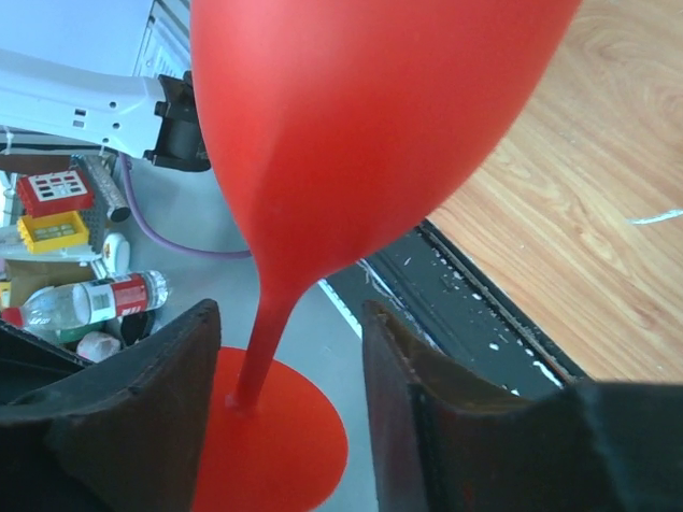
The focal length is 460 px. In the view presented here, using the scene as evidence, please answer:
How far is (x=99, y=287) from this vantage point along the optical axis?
0.653 metres

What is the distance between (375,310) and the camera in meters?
0.131

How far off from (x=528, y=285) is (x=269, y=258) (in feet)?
0.996

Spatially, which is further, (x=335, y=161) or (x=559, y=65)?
(x=559, y=65)

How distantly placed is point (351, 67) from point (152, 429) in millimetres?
74

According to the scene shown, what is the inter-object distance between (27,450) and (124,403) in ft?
0.074

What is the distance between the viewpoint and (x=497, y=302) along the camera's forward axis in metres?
0.390

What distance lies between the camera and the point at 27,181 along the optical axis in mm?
698

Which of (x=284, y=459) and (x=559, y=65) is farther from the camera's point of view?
(x=559, y=65)

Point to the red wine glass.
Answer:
(359, 127)

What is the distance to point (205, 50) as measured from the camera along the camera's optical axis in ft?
0.302

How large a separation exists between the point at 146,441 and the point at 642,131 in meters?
0.345

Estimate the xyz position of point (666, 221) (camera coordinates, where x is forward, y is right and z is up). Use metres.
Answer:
(0.311, 0.207, 0.023)

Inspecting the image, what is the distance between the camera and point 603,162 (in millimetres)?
328

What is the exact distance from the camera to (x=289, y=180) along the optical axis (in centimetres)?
9.7

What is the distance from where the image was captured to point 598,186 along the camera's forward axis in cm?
33.2

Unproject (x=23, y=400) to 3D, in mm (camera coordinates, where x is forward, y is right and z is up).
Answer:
(70, -51, -23)
